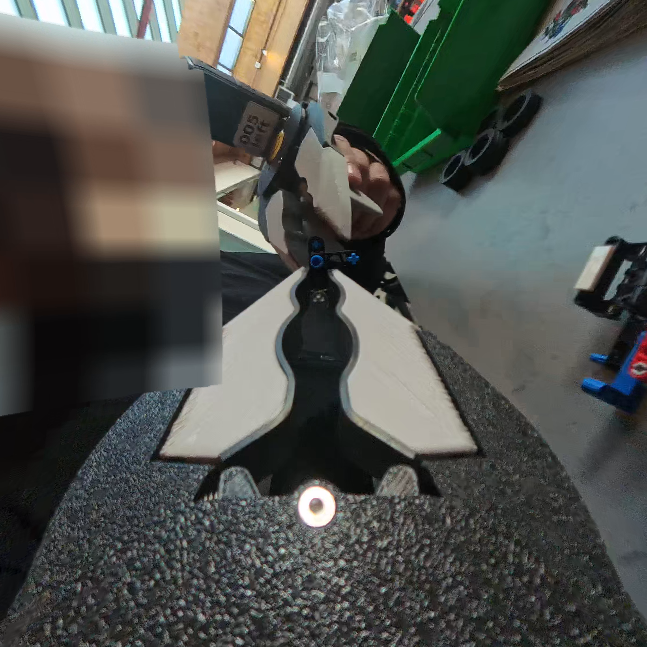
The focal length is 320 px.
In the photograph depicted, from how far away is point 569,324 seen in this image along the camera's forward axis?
0.193 metres

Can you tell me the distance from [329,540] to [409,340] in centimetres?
5.7

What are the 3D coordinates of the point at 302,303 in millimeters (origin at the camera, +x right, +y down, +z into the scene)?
(-8, -8, 122)

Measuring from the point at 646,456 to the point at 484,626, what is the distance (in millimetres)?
151

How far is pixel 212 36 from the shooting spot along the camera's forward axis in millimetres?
4171

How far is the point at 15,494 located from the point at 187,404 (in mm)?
248

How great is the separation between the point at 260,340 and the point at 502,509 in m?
0.066

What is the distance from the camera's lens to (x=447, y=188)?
0.428 metres

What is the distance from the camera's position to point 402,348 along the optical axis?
0.091 metres

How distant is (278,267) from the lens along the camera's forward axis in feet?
1.546

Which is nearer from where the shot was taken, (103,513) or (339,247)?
(103,513)

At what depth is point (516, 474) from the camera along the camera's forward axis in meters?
0.063

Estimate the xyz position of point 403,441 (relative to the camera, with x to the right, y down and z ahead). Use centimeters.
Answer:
(1.7, 2.4, 6.8)

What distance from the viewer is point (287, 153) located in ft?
0.736

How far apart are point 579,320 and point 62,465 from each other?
1.178 feet

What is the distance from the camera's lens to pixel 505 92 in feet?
1.269

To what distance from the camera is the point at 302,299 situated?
0.126 metres

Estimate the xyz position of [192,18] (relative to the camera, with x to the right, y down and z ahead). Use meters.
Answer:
(-1.778, -4.152, 4.008)
